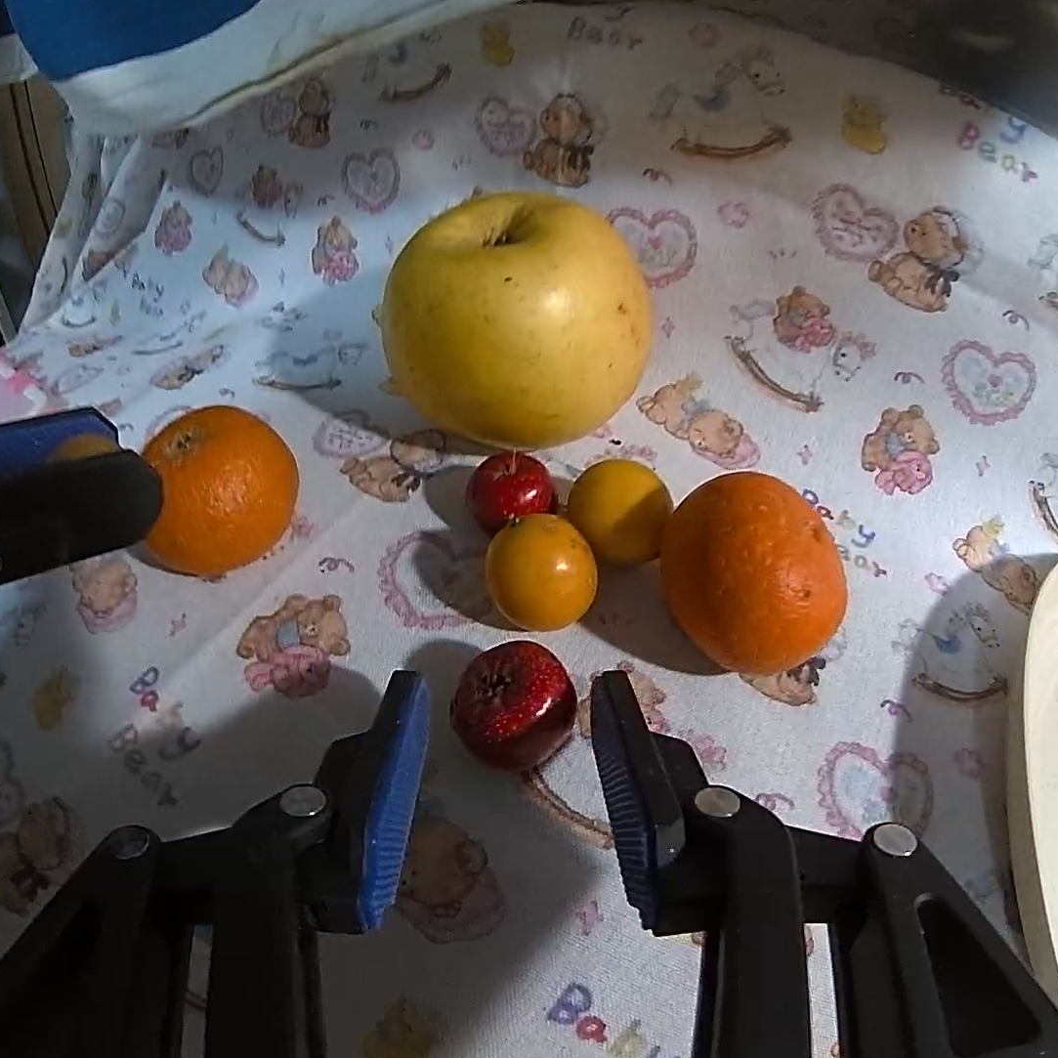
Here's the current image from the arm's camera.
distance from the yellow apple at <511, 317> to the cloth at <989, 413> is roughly 0.168 m
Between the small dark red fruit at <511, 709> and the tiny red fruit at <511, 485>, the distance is 0.067 m.
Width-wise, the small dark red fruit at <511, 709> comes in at 0.026 m.
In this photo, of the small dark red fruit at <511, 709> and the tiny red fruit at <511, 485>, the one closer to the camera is the small dark red fruit.
